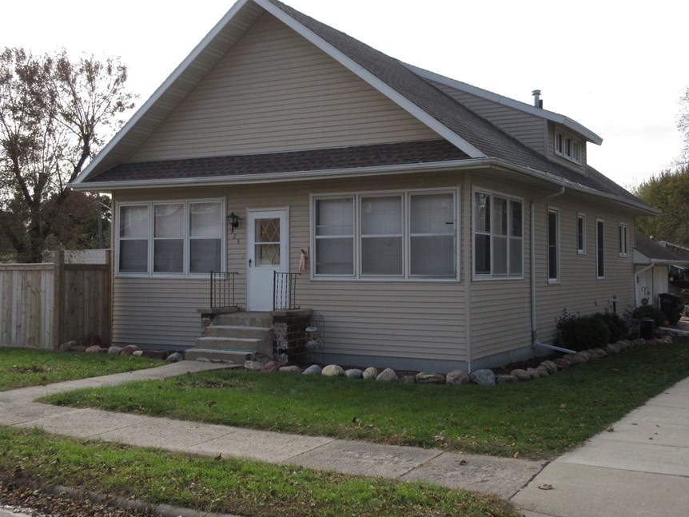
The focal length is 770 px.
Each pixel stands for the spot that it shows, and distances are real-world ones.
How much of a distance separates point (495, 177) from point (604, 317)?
666 cm

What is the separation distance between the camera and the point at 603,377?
1271cm

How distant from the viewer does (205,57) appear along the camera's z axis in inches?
607

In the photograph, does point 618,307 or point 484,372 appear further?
point 618,307

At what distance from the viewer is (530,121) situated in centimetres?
1793

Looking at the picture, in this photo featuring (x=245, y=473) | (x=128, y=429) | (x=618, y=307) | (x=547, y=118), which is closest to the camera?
(x=245, y=473)

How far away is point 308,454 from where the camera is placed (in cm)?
762

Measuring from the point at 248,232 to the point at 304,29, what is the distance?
399 centimetres

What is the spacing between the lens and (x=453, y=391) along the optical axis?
36.5 ft

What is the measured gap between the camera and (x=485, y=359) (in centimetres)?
1329

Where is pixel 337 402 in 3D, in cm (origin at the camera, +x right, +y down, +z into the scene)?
(-9, 188, 1008)

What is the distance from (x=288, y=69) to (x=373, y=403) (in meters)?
7.54

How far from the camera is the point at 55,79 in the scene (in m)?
34.1

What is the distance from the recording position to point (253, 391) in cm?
1079

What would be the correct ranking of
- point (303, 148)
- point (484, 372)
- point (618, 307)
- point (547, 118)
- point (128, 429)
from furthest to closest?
point (618, 307) > point (547, 118) > point (303, 148) > point (484, 372) > point (128, 429)

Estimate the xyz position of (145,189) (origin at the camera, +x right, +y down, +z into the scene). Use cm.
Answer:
(-416, -143, 1601)

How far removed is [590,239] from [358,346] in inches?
336

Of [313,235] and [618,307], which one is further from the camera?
[618,307]

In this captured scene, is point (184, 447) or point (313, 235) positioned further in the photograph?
point (313, 235)

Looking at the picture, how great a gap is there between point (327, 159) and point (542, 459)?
7.71m

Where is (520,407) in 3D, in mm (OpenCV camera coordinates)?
(2235, 1895, 9795)

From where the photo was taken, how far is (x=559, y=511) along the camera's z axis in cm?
592

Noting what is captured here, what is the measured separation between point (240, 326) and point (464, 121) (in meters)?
5.86
